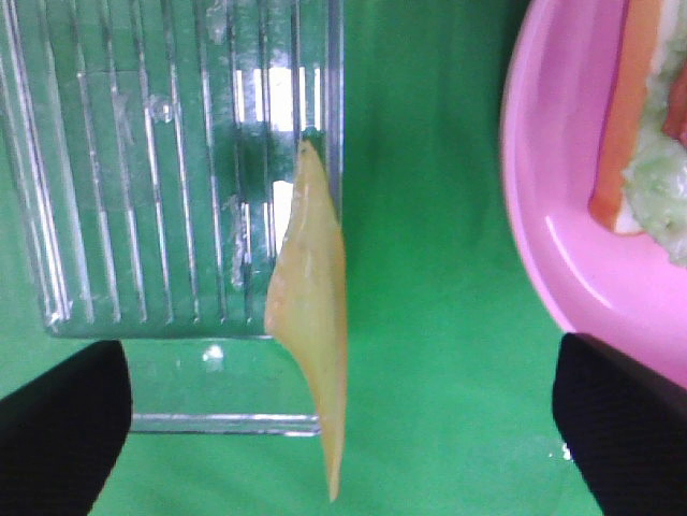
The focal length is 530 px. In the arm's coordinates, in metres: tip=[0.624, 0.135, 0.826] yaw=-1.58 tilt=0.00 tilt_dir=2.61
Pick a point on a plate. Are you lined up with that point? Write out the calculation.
Plate: pixel (612, 287)
Spot straight below the gripper: (339, 294)
Error right in the picture ≈ 0.105 m
Error up in the picture ≈ -0.016 m
Picture right, in the arm's axes = (cos(yaw), sin(yaw)) = (cos(-1.58), sin(-1.58)) = (-0.009, -1.000)
Picture up, in the arm's axes = (-sin(yaw), cos(yaw)) = (1.000, -0.009)
Move = error right * picture right + error up * picture up = 0.105 * (-0.009, -1.000) + (-0.016) * (1.000, -0.009) = (-0.017, -0.105) m
New position = tip + move = (0.624, 0.135) + (-0.017, -0.105) = (0.607, 0.030) m
Length of the move = sqrt((-0.017)^2 + (-0.105)^2) = 0.106 m
Lined up (within 0.02 m)? 0.106 >= 0.02, so no
